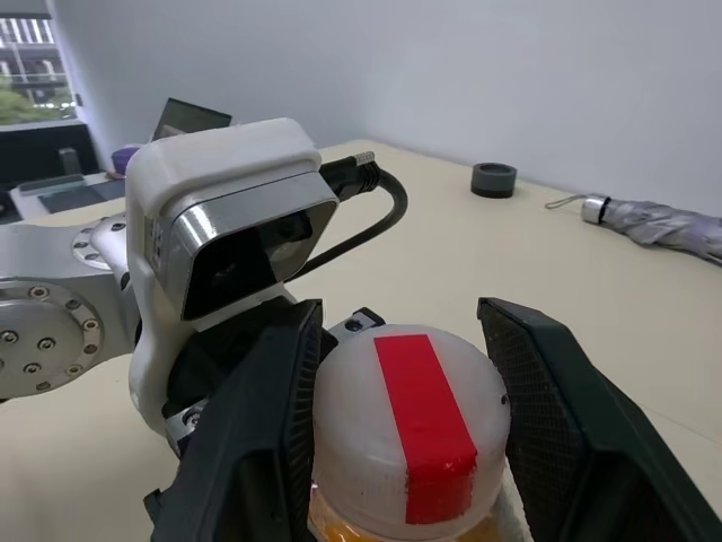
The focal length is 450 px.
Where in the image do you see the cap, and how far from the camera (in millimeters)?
[407,424], 75 millimeters

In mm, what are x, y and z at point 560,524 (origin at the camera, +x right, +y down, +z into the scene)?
(30, 37, 65)

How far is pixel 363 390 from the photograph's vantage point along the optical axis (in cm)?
8.1

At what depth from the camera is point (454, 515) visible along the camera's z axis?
75 millimetres

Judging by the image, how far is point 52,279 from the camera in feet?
0.55

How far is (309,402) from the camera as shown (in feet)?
0.26

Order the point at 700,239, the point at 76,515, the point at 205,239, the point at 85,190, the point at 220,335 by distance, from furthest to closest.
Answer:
the point at 85,190, the point at 700,239, the point at 76,515, the point at 220,335, the point at 205,239

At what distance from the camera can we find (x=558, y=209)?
609mm

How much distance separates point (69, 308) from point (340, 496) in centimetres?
15.1

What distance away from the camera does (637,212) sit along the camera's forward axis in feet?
1.70

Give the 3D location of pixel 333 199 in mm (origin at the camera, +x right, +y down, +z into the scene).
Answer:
(-6, -19, 116)

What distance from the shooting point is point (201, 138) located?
10.7cm

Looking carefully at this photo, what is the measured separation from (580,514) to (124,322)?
18.4 cm

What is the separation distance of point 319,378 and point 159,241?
0.05 meters

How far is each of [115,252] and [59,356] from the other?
48 millimetres

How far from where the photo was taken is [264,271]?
13.5 cm

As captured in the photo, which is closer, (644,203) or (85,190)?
(644,203)

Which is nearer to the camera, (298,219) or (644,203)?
(298,219)
